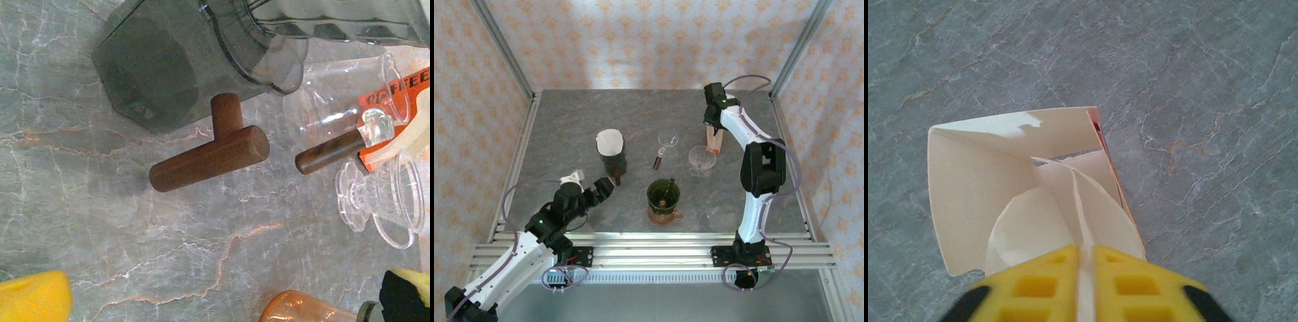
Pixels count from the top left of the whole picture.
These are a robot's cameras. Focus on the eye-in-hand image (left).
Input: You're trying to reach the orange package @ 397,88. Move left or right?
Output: My answer: right.
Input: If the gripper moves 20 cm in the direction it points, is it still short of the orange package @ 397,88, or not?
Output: Yes
